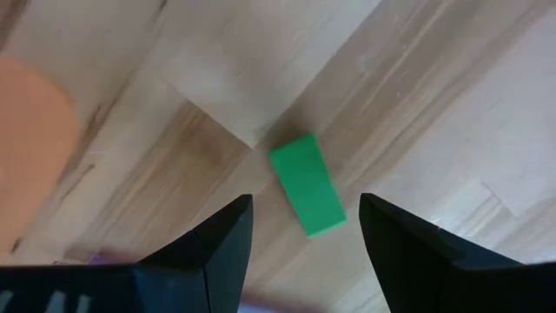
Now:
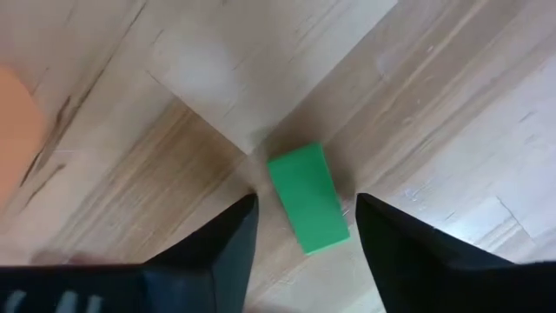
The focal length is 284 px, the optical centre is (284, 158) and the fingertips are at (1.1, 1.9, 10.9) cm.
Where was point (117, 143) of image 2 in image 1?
[140, 143]
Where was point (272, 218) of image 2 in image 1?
[275, 204]
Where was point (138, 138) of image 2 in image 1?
[158, 138]
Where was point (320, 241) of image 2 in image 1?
[320, 224]
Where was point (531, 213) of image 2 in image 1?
[512, 193]
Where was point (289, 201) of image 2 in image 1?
[290, 188]
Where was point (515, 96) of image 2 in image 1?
[479, 89]
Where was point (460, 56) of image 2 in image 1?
[428, 54]
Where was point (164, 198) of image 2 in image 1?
[181, 190]
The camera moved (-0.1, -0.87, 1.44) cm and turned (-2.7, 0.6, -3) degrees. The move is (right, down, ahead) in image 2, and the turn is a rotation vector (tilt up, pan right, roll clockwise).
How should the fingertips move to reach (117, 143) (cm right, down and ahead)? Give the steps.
Match in image 1: (140, 143)
Lens distortion: small
Without the rotation = (140, 143) rotated by (2.7, -0.6, 3) degrees = (137, 122)
Shift in y = 122 - 143 = -21 px
Pixels from centre = 122 - 158 = -36 px
Depth = (focal length * move down - pixels from centre * move ahead) / shift = (284 * (-0.87) - (-36) * 1.44) / (-21) = (-247.08 - (-51.84)) / (-21) = -195.24 / (-21) = 9.3 cm
Right of the camera = (x - centre x) * depth / focal length = (117 - 284) * 9.3 / 284 = -5.5 cm
Down from the camera = (y - centre y) * depth / focal length = (143 - 158) * 9.3 / 284 = -0.5 cm
Offset = (right, down, depth) - fingertips = (-5.5, -0.5, 9.3) - (1.1, 1.9, 10.9) = (-6.6, -2.4, -1.6) cm
Would closing now pinch that exact spot? no
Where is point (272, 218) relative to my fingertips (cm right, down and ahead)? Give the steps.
Match in image 1: (275, 204)
Lens distortion: small
Without the rotation = (275, 204) rotated by (2.7, -0.6, 3) degrees = (270, 190)
Shift in y = 190 - 218 = -28 px
Pixels from centre = 190 - 158 = 32 px
Depth = (focal length * move down - pixels from centre * move ahead) / shift = (284 * (-0.87) - 32 * 1.44) / (-28) = (-247.08 - 46.08) / (-28) = -293.16 / (-28) = 10.5 cm
Right of the camera = (x - centre x) * depth / focal length = (272 - 284) * 10.5 / 284 = -0.4 cm
Down from the camera = (y - centre y) * depth / focal length = (218 - 158) * 10.5 / 284 = 2.2 cm
Offset = (right, down, depth) - fingertips = (-0.4, 2.2, 10.5) - (1.1, 1.9, 10.9) = (-1.5, 0.3, -0.4) cm
Would closing now pinch that exact spot? yes
